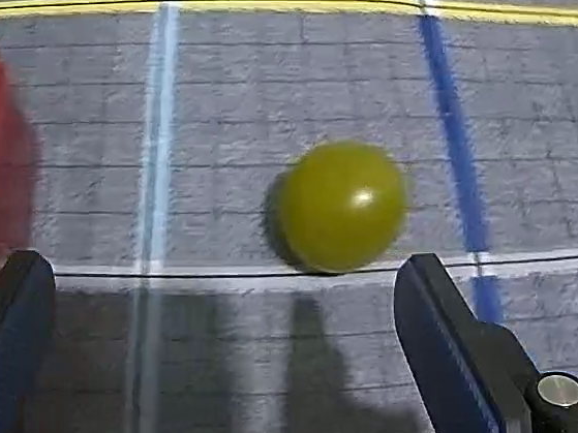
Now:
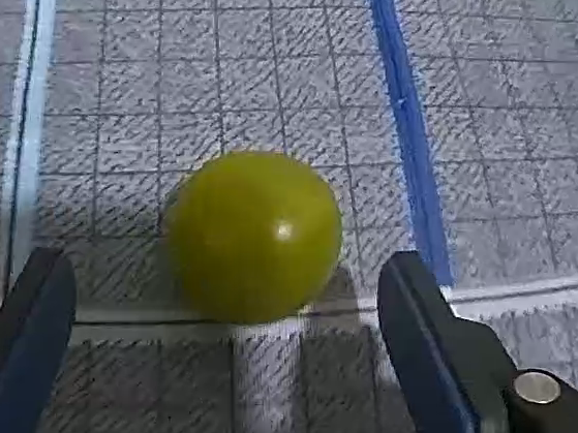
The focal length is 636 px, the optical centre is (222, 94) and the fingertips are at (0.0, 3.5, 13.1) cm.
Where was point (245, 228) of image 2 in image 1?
[340, 193]
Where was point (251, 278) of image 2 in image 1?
[341, 240]
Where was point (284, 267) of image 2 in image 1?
[368, 222]
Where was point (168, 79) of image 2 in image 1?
[269, 96]
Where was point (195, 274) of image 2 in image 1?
[299, 237]
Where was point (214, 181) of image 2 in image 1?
[317, 161]
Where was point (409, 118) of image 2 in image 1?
[454, 126]
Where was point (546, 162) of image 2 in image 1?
[563, 161]
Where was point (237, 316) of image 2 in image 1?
[329, 269]
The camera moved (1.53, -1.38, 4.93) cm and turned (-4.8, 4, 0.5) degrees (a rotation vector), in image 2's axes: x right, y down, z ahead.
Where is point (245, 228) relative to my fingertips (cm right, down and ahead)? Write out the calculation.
Same point in image 1: (340, 193)
Lens distortion: small
With the camera's turn undone = (340, 193) rotated by (4.8, -4, -0.5) degrees = (294, 137)
Disparity in y = 137 − 228 = -91 px
Pixels from centre = 137 − 94 = 43 px
Depth = (focal length × move down − pixels from centre × move ahead) ÷ disparity = (636 × (-1.38) − 43 × 4.93) ÷ (-91) = (-877.68 − 211.99) ÷ (-91) = -1089.67 ÷ (-91) = 12.0 cm
Right of the camera = (x − centre x) × depth ÷ focal length = (245 − 222) × 12.0 ÷ 636 = 0.4 cm
Down from the camera = (y − centre y) × depth ÷ focal length = (228 − 94) × 12.0 ÷ 636 = 2.5 cm
Offset = (right, down, depth) − fingertips = (0.4, 2.5, 12.0) − (0.0, 3.5, 13.1) = (0.4, -1.0, -1.1) cm
Would closing now pinch that exact spot? maybe
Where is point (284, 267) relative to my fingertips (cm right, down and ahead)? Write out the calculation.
Same point in image 1: (368, 222)
Lens distortion: small
With the camera's turn undone = (368, 222) rotated by (4.8, -4, -0.5) degrees = (321, 165)
Disparity in y = 165 − 267 = -102 px
Pixels from centre = 165 − 94 = 71 px
Depth = (focal length × move down − pixels from centre × move ahead) ÷ disparity = (636 × (-1.38) − 71 × 4.93) ÷ (-102) = (-877.68 − 350.03) ÷ (-102) = -1227.71 ÷ (-102) = 12.0 cm
Right of the camera = (x − centre x) × depth ÷ focal length = (284 − 222) × 12.0 ÷ 636 = 1.2 cm
Down from the camera = (y − centre y) × depth ÷ focal length = (267 − 94) × 12.0 ÷ 636 = 3.3 cm
Offset = (right, down, depth) − fingertips = (1.2, 3.3, 12.0) − (0.0, 3.5, 13.1) = (1.2, -0.2, -1.1) cm
Would closing now pinch that exact spot? yes
